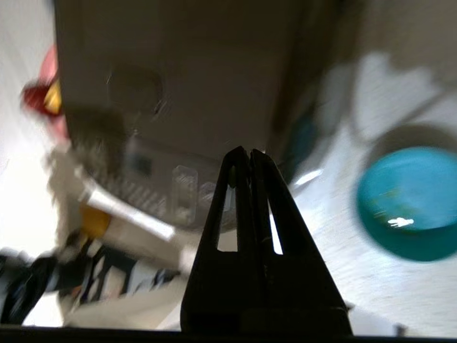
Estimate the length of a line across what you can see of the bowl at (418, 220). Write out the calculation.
Real size ≈ 11.7 cm
Edge pixels: (418, 147), (418, 261)
Size in the image = 261 - 147 = 114 px
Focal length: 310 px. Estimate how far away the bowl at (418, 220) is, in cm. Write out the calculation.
Depth = focal length × real size / size in the image = 310 × 11.7 / 114 = 31.8 cm
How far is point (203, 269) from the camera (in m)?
0.081
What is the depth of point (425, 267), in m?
0.336
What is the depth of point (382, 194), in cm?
33.9
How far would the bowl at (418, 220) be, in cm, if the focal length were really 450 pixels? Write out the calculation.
Depth = focal length × real size / size in the image = 450 × 11.7 / 114 = 46.2 cm
